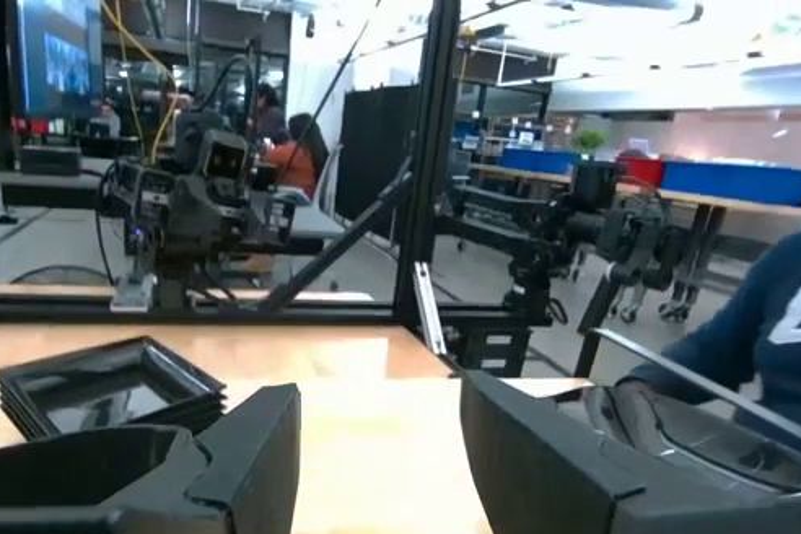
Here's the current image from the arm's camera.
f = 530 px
<question>How far forward is the square black dish near (118,383), measured from the fingertips along where the gripper points, in millimeters? Leave out the unit.</question>
<answer>97</answer>
<question>On which side, left or right, of the fingers is the square black dish near (118,383)?</question>
<answer>left</answer>
